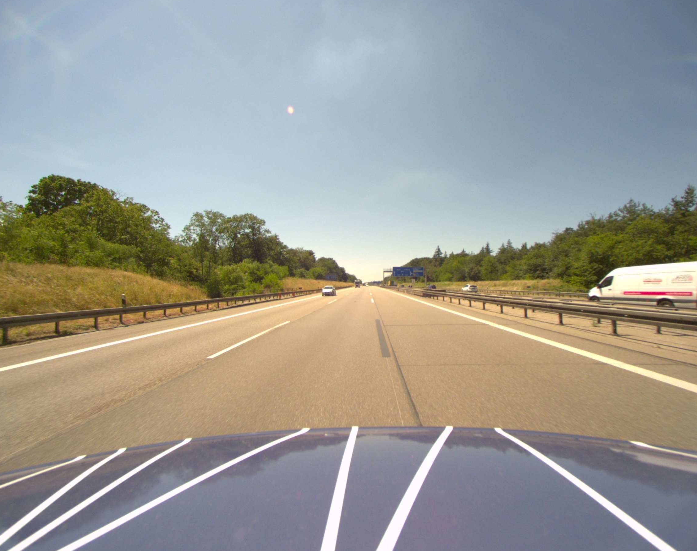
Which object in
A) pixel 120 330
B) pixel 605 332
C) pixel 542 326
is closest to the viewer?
pixel 605 332

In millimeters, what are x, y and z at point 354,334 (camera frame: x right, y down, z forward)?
(207, 1937, 8917)

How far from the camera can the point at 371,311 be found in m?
17.1

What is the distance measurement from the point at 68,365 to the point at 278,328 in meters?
5.56

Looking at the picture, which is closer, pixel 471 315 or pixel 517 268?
pixel 471 315

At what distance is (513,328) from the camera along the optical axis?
9.90 m

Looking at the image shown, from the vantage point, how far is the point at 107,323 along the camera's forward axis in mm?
12094

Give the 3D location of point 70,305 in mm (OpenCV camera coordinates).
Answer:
(-12466, 1354, 12762)

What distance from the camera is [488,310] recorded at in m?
16.8

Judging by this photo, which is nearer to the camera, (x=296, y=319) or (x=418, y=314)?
(x=296, y=319)

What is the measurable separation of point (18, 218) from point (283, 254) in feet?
195

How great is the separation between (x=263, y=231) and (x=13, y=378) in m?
73.9

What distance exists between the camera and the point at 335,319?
510 inches

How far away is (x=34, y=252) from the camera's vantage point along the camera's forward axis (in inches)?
664

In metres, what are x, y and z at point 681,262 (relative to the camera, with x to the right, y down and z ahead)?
(43.00, -1.64, 34.94)

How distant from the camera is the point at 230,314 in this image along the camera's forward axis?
17.3 m

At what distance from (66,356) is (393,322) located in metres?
10.3

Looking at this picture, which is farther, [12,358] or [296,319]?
[296,319]

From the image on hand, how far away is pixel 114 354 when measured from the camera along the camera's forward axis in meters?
7.24

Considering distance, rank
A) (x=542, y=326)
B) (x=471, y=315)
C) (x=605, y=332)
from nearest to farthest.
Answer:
(x=605, y=332) → (x=542, y=326) → (x=471, y=315)

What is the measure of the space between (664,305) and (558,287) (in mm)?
35514

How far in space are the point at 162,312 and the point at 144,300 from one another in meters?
1.18

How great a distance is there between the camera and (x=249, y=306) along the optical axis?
75.0ft
